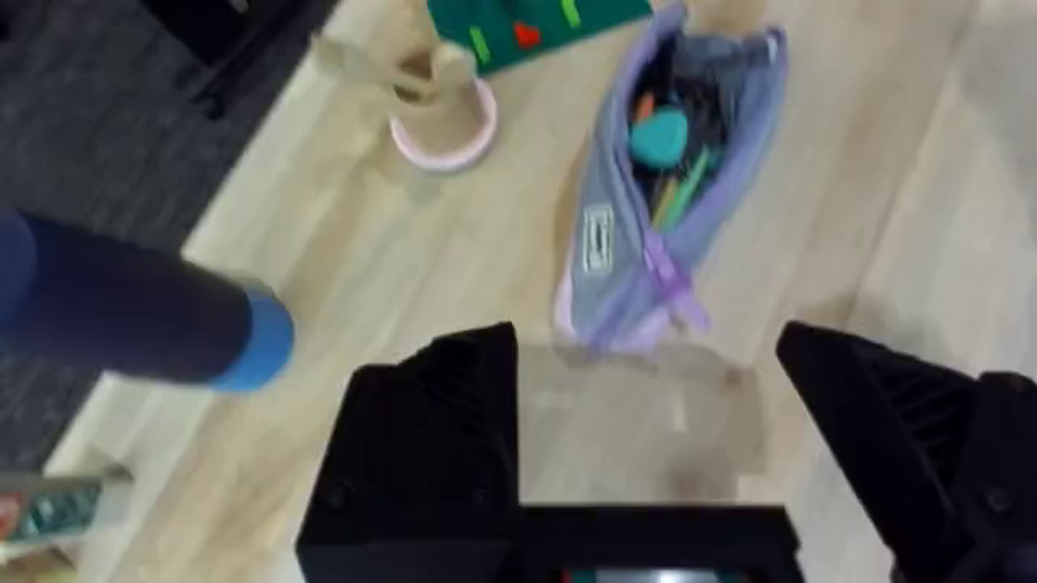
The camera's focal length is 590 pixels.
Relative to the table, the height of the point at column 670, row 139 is 4.3 cm.
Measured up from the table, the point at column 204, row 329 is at 9.6 cm.
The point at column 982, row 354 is 0.0 cm above the table.
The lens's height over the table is 39.8 cm.
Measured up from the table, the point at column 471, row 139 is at 2.1 cm.
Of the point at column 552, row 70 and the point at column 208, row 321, the point at column 208, row 321 is higher.
